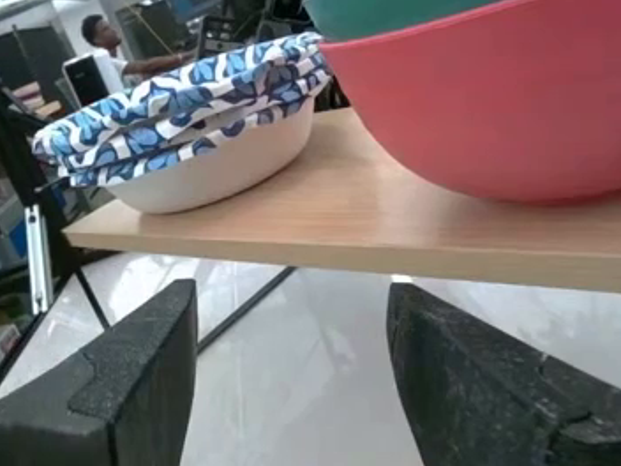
Work out how far the spot at pixel <500, 219> is from the camera's viewpoint.
=> 17.5 cm
Taking depth into account, what's the distance between the spot at pixel <399, 459> and the spot at pixel <611, 368>?
=> 12.1 cm
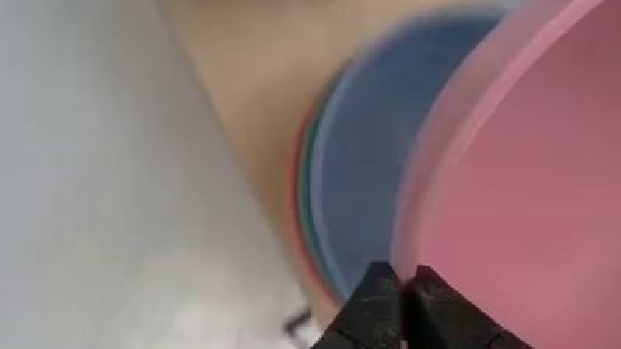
Work out how far the spot at pixel <357, 84> is from the camera's viewpoint.
=> 23.2 cm
Taking depth into account, what's the distance between the spot at pixel <357, 84> and the spot at pixel <607, 313>?
=> 13.9 cm
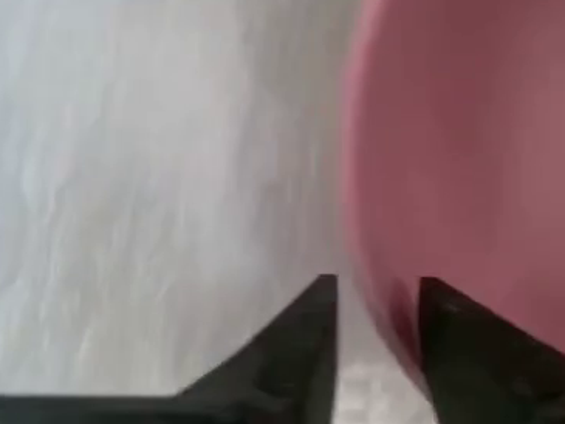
Work out how far the spot at pixel <194, 322> is from the camera's viewpoint.
=> 14.3 cm
Taking depth into account, what's the distance between the spot at pixel <297, 318> and the spot at pixel <189, 16>?
=> 9.6 cm
